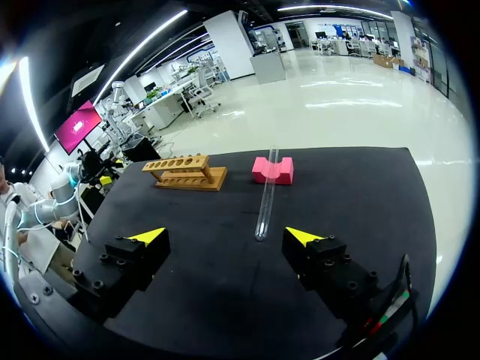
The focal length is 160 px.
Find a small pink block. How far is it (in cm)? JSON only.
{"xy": [282, 170], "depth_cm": 29.3}
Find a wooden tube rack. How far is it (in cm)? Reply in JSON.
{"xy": [177, 175], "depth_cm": 45.4}
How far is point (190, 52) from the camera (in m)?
4.879
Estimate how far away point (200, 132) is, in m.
2.593
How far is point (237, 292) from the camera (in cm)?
20.1
